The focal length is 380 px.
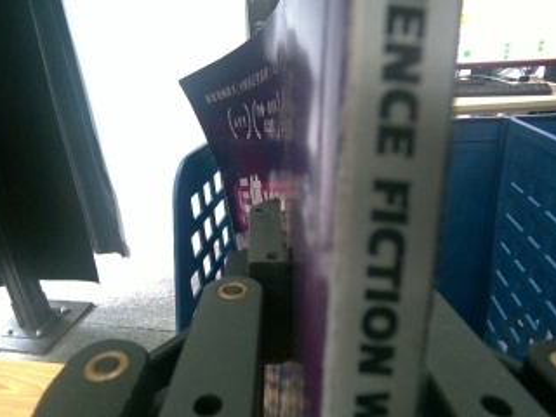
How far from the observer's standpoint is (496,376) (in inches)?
2.17

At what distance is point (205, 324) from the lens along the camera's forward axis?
65mm

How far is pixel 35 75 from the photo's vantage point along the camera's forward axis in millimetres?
1130

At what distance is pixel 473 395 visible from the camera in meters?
0.05

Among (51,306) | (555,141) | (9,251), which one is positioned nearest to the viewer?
(555,141)

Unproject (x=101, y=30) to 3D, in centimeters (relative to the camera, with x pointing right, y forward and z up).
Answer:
(-74.7, 156.2, 75.4)

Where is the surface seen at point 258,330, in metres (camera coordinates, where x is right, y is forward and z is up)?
(-0.003, 0.063, -0.020)

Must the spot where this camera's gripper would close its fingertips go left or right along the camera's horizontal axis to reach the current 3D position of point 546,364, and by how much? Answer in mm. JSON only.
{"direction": "right", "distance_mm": 36}

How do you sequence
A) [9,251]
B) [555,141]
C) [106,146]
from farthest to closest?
[106,146], [9,251], [555,141]

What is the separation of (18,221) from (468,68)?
6.111 feet

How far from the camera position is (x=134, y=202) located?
5.956 ft

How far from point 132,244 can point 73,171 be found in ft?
2.31

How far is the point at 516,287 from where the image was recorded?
202 mm

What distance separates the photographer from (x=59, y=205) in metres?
1.29

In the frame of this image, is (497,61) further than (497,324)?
Yes

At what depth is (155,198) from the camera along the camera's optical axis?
180.6 cm

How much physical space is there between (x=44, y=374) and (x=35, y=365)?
0.02m

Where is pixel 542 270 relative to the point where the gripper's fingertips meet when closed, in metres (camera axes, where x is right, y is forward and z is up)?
(0.116, 0.063, -0.022)

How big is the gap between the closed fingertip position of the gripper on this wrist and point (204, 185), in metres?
0.10

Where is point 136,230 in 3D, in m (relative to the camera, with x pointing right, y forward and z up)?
(-0.711, 1.869, -0.109)

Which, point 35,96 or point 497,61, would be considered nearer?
point 35,96

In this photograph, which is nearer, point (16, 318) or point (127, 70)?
point (16, 318)

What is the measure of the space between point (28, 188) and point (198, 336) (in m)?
1.46

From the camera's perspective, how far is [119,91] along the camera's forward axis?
164.2 centimetres

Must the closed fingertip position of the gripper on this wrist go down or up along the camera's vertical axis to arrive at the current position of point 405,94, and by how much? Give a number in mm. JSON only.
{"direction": "up", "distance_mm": 18}

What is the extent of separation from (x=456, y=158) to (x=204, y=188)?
14.7 centimetres

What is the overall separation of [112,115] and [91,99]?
4.13 inches
